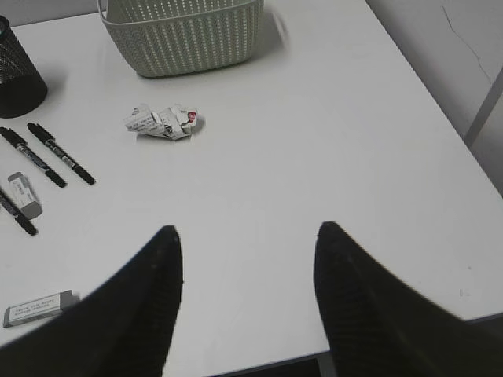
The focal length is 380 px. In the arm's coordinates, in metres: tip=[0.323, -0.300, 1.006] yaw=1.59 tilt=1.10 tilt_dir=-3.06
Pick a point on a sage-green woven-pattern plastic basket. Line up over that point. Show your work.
Sage-green woven-pattern plastic basket: at (185, 35)
Where the gripper would land: below the picture
Gap right in the picture ≈ -0.085 m
Gap up in the picture ≈ 0.358 m
Picture right, in the arm's axes = (cos(yaw), sin(yaw)) = (cos(1.59), sin(1.59)) = (-0.019, 1.000)
Picture up, in the arm's axes = (-sin(yaw), cos(yaw)) = (-1.000, -0.019)
Move = gap right × picture right + gap up × picture up = -0.085 × (-0.019, 1.000) + 0.358 × (-1.000, -0.019) = (-0.356, -0.092) m
Goal = tip + move = (0.323, -0.300) + (-0.356, -0.092) = (-0.033, -0.392) m
Distance to move = √((-0.356)² + (-0.092)²) = 0.368 m
Lined up before moving (within 0.02 m)? 0.368 ≥ 0.02, so no
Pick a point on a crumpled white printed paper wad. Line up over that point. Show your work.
Crumpled white printed paper wad: at (163, 121)
Where the gripper would land: below the picture
Gap right in the picture ≈ -0.113 m
Gap up in the picture ≈ 0.263 m
Picture right, in the arm's axes = (cos(yaw), sin(yaw)) = (cos(1.59), sin(1.59)) = (-0.019, 1.000)
Picture up, in the arm's axes = (-sin(yaw), cos(yaw)) = (-1.000, -0.019)
Move = gap right × picture right + gap up × picture up = -0.113 × (-0.019, 1.000) + 0.263 × (-1.000, -0.019) = (-0.261, -0.118) m
Goal = tip + move = (0.323, -0.300) + (-0.261, -0.118) = (0.062, -0.418) m
Distance to move = √((-0.261)² + (-0.118)²) = 0.286 m
Lined up before moving (within 0.02 m)? 0.286 ≥ 0.02, so no
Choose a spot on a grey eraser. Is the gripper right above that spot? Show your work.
Grey eraser: at (38, 309)
Where the gripper would land: below the picture
Gap right in the picture ≈ -0.200 m
Gap up in the picture ≈ 0.064 m
Picture right, in the arm's axes = (cos(yaw), sin(yaw)) = (cos(1.59), sin(1.59)) = (-0.019, 1.000)
Picture up, in the arm's axes = (-sin(yaw), cos(yaw)) = (-1.000, -0.019)
Move = gap right × picture right + gap up × picture up = -0.200 × (-0.019, 1.000) + 0.064 × (-1.000, -0.019) = (-0.060, -0.201) m
Goal = tip + move = (0.323, -0.300) + (-0.060, -0.201) = (0.263, -0.501) m
Distance to move = √((-0.060)² + (-0.201)²) = 0.210 m
Lined up (within 0.02 m)? 0.210 ≥ 0.02, so no
